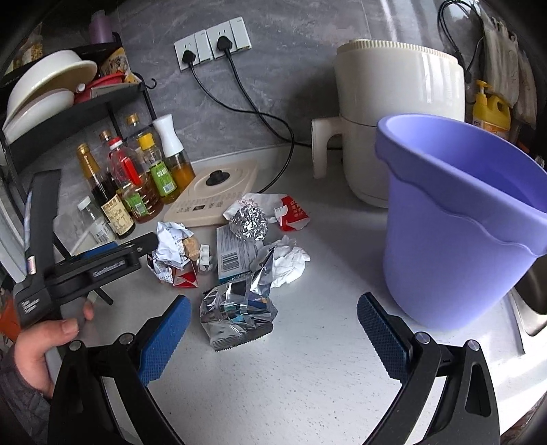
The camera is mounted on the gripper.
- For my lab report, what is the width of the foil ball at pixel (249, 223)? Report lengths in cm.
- 4.8 centimetres.
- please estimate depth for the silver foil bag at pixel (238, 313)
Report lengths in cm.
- 17.3 centimetres.
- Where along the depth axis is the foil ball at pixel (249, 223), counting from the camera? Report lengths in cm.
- 25.4 centimetres.
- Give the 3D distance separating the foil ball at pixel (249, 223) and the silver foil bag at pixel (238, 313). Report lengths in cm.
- 11.5 centimetres.
